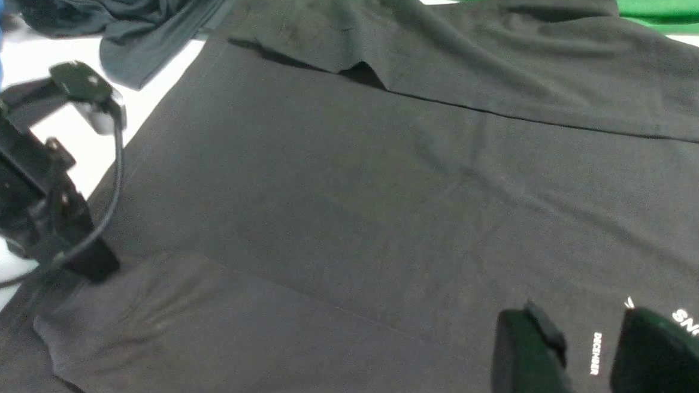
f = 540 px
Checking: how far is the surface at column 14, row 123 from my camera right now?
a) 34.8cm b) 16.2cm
a

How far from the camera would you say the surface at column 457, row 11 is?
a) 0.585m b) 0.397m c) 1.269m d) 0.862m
a

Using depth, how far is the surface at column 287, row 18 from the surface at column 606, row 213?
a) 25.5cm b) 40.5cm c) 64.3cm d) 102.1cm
b

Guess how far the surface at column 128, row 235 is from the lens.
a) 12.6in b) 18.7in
b

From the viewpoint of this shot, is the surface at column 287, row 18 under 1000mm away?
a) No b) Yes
b

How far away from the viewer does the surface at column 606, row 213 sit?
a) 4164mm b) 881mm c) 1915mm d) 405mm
d

